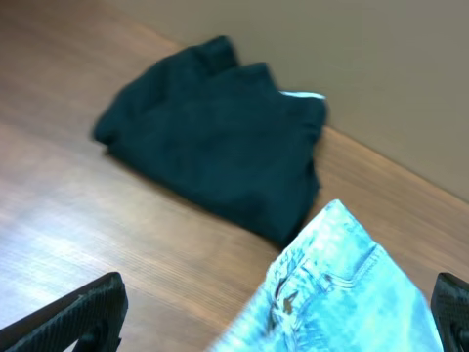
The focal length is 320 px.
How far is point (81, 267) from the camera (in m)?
0.333
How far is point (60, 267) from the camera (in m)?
0.326
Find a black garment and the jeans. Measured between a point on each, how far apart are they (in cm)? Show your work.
Black garment: at (201, 125), depth ≈ 42.3 cm
Jeans: at (336, 302), depth ≈ 40.2 cm
Gap in the image plane ≈ 28.8 cm
Depth gap = 42.3 − 40.2 = 2.1 cm
Distance = √(gap in the image plane² + depth gap²) = √(28.8² + 2.1²) = 28.9 cm
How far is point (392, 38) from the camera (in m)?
0.423
